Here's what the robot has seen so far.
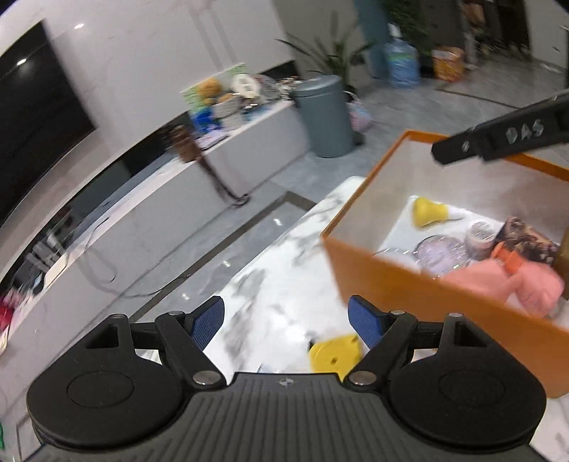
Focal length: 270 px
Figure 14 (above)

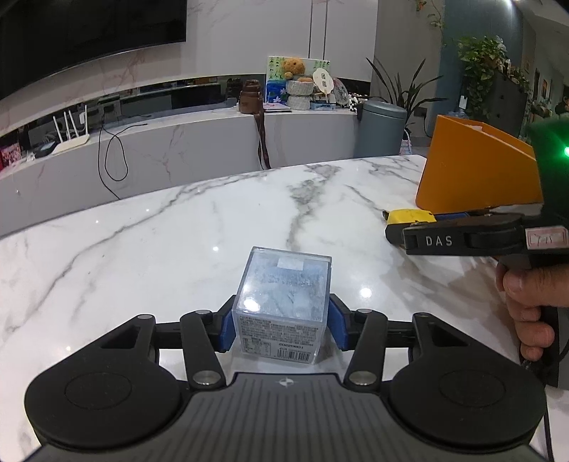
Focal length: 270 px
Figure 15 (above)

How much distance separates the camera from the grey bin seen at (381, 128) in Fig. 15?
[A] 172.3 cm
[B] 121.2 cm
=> [B] 121.2 cm
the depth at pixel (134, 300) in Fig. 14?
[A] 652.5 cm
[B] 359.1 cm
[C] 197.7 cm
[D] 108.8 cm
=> [D] 108.8 cm
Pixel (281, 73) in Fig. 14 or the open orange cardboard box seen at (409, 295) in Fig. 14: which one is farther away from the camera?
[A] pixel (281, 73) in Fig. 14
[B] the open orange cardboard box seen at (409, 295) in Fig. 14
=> [A] pixel (281, 73) in Fig. 14
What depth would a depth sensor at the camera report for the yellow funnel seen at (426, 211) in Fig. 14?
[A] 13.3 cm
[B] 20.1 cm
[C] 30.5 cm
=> [C] 30.5 cm
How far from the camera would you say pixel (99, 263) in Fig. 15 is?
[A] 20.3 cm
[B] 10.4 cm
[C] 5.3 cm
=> [A] 20.3 cm
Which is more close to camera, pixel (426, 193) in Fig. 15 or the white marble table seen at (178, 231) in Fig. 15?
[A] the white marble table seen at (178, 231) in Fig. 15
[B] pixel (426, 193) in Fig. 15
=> [A] the white marble table seen at (178, 231) in Fig. 15
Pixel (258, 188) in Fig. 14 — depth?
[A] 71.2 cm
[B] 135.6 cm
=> [B] 135.6 cm
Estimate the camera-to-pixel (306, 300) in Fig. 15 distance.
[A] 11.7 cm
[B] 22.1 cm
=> [A] 11.7 cm
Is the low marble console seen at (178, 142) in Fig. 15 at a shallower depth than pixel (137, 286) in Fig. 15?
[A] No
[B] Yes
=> [A] No
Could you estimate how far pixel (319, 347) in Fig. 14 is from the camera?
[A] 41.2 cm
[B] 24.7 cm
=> [B] 24.7 cm
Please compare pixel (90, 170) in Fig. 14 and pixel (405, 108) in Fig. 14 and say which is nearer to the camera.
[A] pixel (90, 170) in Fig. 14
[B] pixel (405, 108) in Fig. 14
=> [A] pixel (90, 170) in Fig. 14
